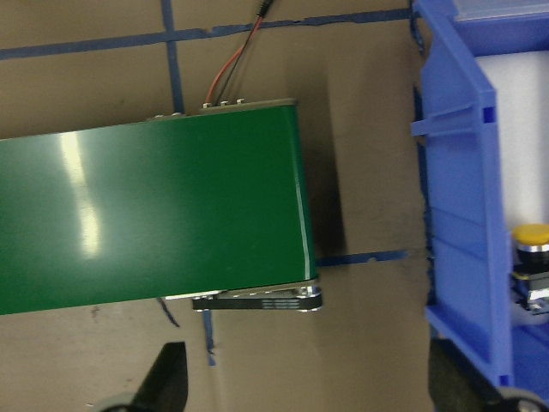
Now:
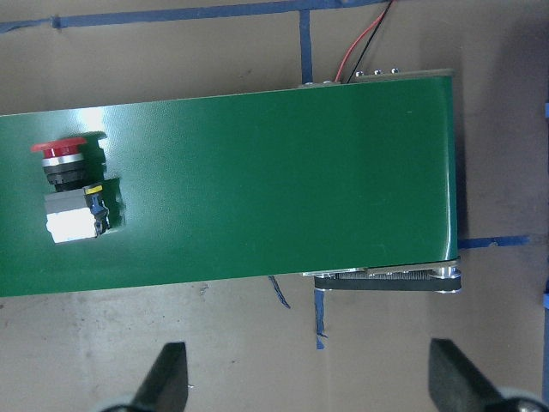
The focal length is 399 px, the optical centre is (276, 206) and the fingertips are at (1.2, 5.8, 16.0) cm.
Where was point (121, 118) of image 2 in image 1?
out of view
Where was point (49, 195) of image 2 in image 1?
out of view
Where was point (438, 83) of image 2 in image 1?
[282, 112]
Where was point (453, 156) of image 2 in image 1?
[305, 182]
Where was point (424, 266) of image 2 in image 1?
[283, 286]
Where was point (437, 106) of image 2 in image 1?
[281, 135]
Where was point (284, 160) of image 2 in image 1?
[135, 191]
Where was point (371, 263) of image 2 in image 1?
[226, 285]
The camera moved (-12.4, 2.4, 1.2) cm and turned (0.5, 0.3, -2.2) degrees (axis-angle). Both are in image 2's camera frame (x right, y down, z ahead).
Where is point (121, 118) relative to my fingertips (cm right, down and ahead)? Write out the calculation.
Match in image 1: out of view, so can't triangulate
Depth by eye ≈ 31.9 cm
Right of the camera = (x - centre x) * depth / focal length = (121 - 276) * 31.9 / 399 = -12.4 cm
Down from the camera = (y - centre y) * depth / focal length = (118 - 206) * 31.9 / 399 = -7.0 cm
From the fingertips = (right, down, depth) - fingertips = (-12.4, -7.0, 31.9) - (1.2, 5.8, 16.0) = (-13.6, -12.8, 15.9) cm
Between the fingers? no
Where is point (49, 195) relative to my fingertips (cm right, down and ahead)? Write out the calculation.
Match in image 1: out of view, so can't triangulate
Depth by eye ≈ 31.2 cm
Right of the camera = (x - centre x) * depth / focal length = (49 - 276) * 31.2 / 399 = -17.8 cm
Down from the camera = (y - centre y) * depth / focal length = (195 - 206) * 31.2 / 399 = -0.9 cm
From the fingertips = (right, down, depth) - fingertips = (-17.8, -0.9, 31.2) - (1.2, 5.8, 16.0) = (-19.0, -6.7, 15.2) cm
Between the fingers? no
